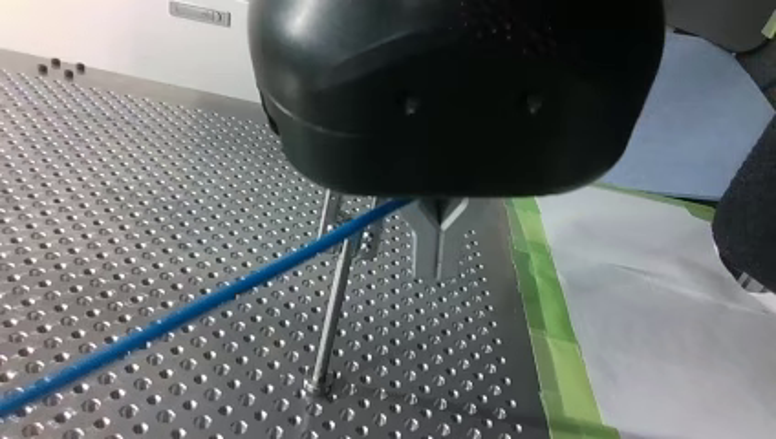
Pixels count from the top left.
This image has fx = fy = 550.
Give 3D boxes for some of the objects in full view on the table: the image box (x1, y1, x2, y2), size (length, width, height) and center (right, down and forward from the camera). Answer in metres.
metal rod: [311, 240, 357, 395]; [0.009, 0.007, 0.106]; [-0.033, 0.062, 0.321] m

